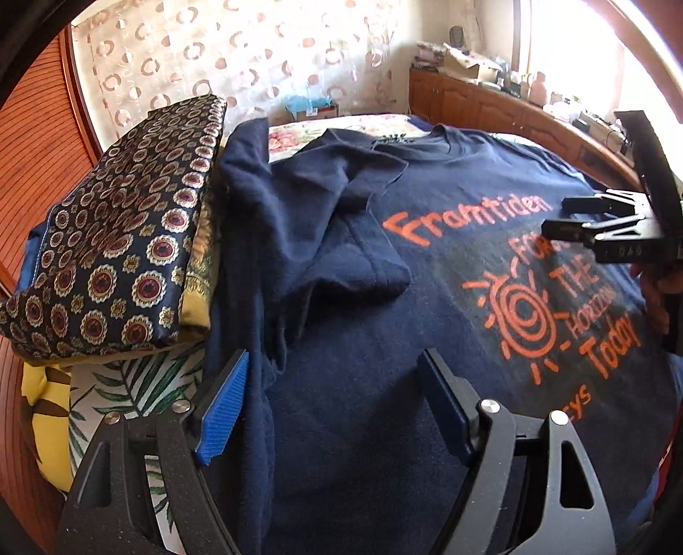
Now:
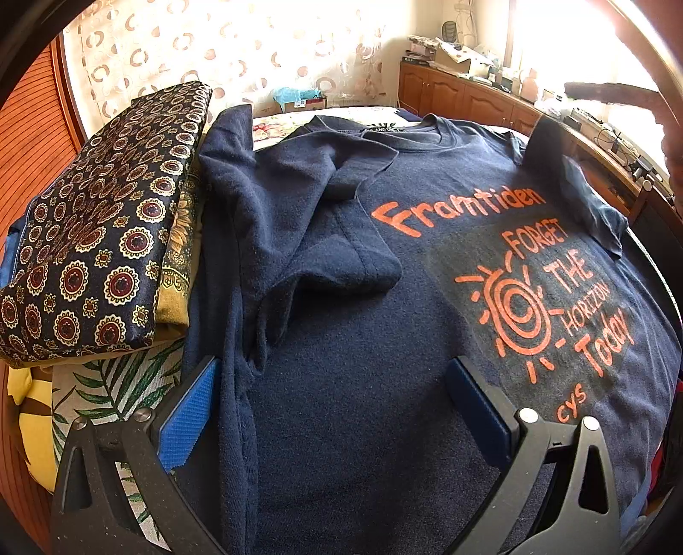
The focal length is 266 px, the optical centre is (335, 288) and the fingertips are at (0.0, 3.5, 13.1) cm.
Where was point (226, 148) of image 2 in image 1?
[245, 158]
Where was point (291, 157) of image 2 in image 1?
[306, 169]
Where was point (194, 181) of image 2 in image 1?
[213, 193]
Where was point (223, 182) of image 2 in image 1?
[244, 191]
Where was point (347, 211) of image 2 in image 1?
[360, 222]
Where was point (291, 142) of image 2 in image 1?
[305, 155]
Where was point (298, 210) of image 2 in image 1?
[314, 220]
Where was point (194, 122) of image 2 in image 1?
[211, 136]
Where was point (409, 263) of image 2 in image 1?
[418, 270]
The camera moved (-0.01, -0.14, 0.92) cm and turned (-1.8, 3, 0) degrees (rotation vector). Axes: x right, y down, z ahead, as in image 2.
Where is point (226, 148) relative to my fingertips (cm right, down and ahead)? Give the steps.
In image 1: (245, 158)
Lens distortion: too large to triangulate
Depth ≈ 15.5 cm
Right of the camera ≈ -7.5 cm
Down from the camera ≈ -9.8 cm
Offset = (right, down, depth) - fingertips = (-7.5, -9.8, 15.5) - (0.0, 3.5, 13.1) = (-7.5, -13.3, 2.4) cm
Would the fingertips close on that exact spot? no
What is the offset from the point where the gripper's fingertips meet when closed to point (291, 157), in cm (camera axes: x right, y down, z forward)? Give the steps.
In image 1: (306, 169)
Lens distortion: too large to triangulate
Depth ≈ 18.0 cm
Right of the camera ≈ -3.3 cm
Down from the camera ≈ -9.8 cm
Offset = (right, down, depth) - fingertips = (-3.3, -9.8, 18.0) - (0.0, 3.5, 13.1) = (-3.3, -13.3, 4.9) cm
Would the fingertips close on that exact spot? no
